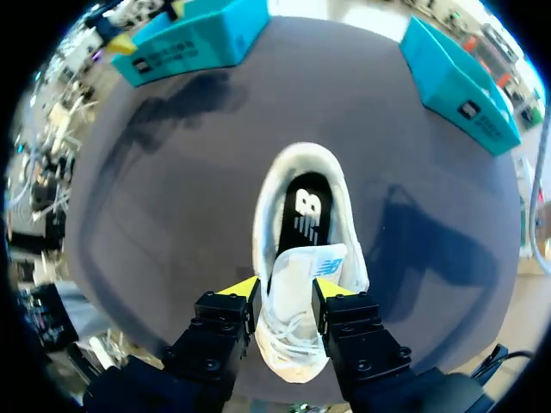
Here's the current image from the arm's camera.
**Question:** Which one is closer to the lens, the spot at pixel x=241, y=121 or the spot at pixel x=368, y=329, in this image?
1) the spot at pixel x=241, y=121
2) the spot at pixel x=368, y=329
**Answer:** 2

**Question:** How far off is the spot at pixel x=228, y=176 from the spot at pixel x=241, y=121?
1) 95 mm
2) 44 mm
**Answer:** 1

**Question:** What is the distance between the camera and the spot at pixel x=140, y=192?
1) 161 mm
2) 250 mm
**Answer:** 2

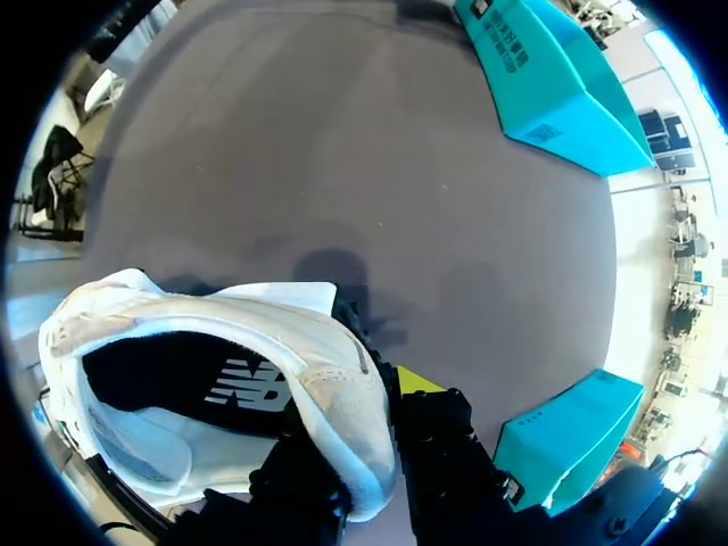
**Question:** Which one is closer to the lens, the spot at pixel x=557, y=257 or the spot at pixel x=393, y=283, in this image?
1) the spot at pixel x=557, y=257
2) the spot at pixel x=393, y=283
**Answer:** 2

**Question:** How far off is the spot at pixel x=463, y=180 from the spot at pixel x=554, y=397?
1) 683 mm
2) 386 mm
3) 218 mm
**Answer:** 2

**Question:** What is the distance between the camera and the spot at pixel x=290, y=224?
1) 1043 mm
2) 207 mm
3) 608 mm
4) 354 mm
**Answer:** 2

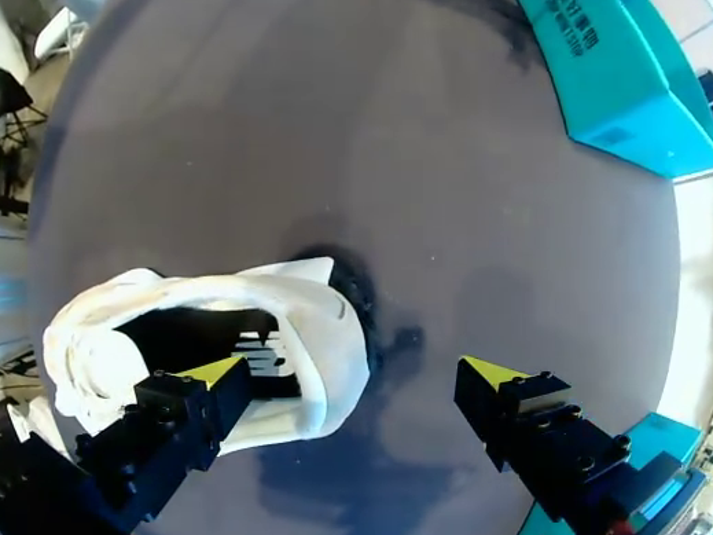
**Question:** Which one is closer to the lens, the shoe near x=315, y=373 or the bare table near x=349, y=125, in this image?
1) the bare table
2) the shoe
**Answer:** 2

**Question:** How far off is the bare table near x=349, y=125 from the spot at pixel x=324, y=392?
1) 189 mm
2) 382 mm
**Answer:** 1

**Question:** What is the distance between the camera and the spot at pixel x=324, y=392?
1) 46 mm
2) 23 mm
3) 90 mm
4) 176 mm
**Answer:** 3

